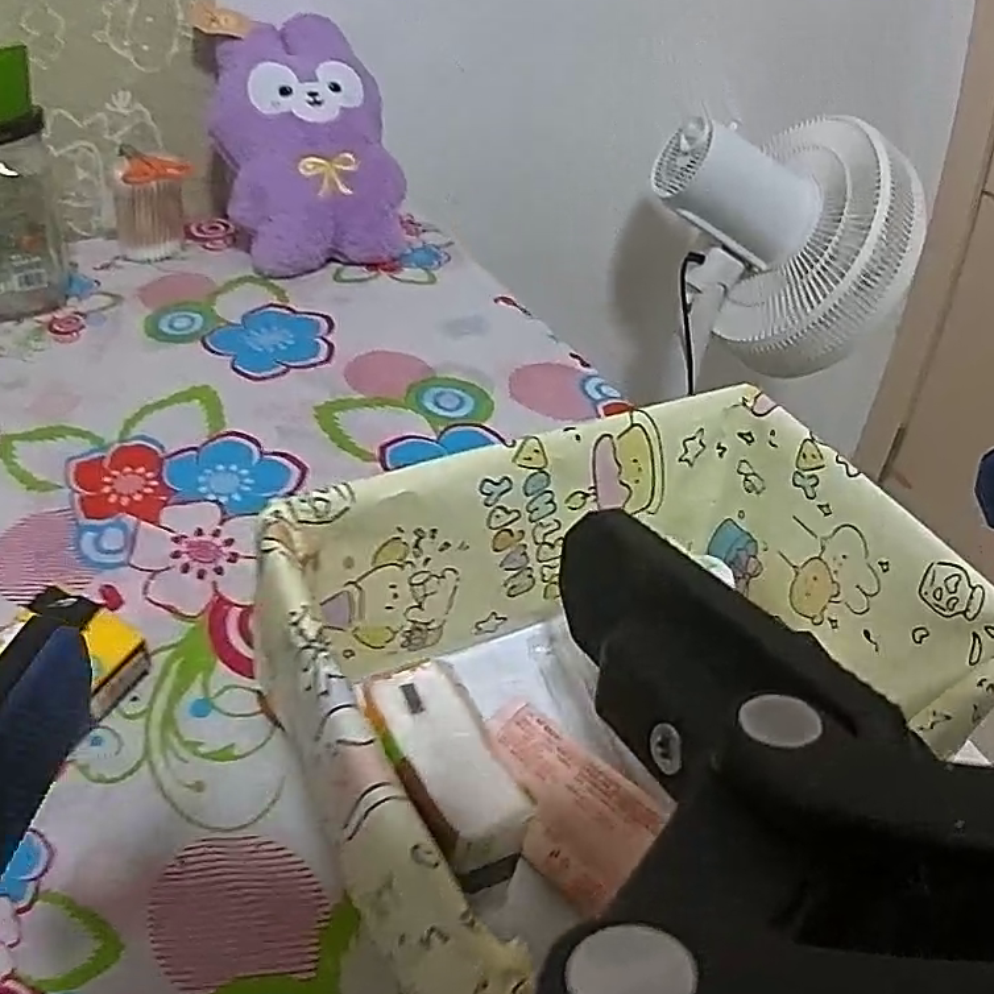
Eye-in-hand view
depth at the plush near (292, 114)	22.6 in
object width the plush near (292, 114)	4.7 in
